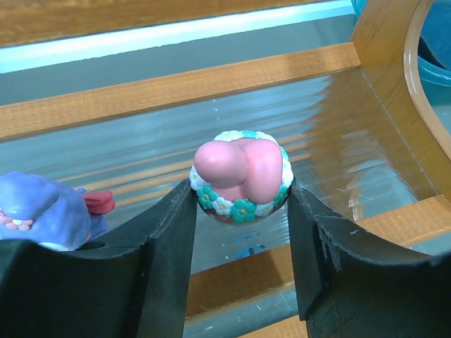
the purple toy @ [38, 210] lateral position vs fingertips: left: 6.2cm
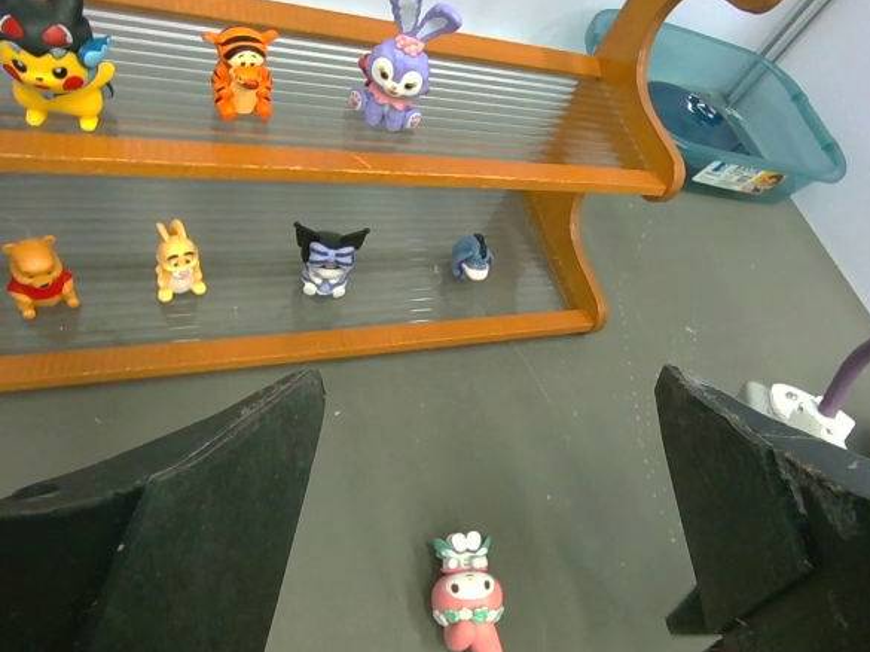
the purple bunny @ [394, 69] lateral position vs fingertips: left: 5.2cm
